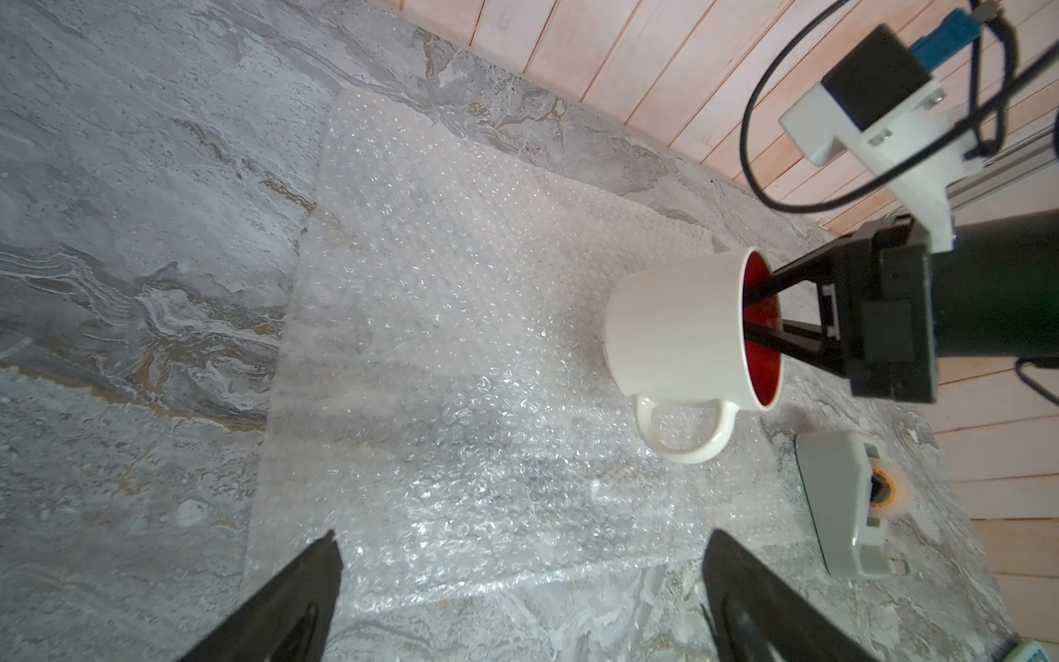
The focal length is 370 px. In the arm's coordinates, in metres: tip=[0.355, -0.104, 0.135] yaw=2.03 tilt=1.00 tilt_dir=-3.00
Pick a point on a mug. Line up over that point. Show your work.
Mug: pixel (675, 326)
Spot straight below the gripper: (419, 540)
Offset right in the image ~ 0.107 m
Offset up in the image ~ 0.097 m
Image right, in the arm's axes = (cos(yaw), sin(yaw)) = (cos(2.03), sin(2.03)) = (-0.443, 0.896)
Image up, in the arm's axes = (-sin(yaw), cos(yaw)) = (-0.896, -0.443)
Move = offset right * image right + offset up * image up = 0.107 * (-0.443, 0.896) + 0.097 * (-0.896, -0.443) = (-0.134, 0.053) m
Target = tip + move = (0.355, -0.104) + (-0.134, 0.053) = (0.221, -0.051) m
Length of the move = sqrt((-0.134)**2 + 0.053**2) = 0.144 m
Lined up before moving (within 0.02 m)? 0.144 >= 0.02, so no
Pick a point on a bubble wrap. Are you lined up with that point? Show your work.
Bubble wrap: pixel (447, 355)
Spot straight below the gripper: (419, 540)
Offset right in the image ~ 0.004 m
Offset up in the image ~ 0.097 m
Image right, in the arm's axes = (cos(yaw), sin(yaw)) = (cos(2.03), sin(2.03)) = (-0.443, 0.896)
Image up, in the arm's axes = (-sin(yaw), cos(yaw)) = (-0.896, -0.443)
Move = offset right * image right + offset up * image up = 0.004 * (-0.443, 0.896) + 0.097 * (-0.896, -0.443) = (-0.089, -0.039) m
Target = tip + move = (0.355, -0.104) + (-0.089, -0.039) = (0.266, -0.143) m
Length of the move = sqrt((-0.089)**2 + (-0.039)**2) = 0.097 m
Lined up (within 0.02 m)? 0.097 >= 0.02, so no
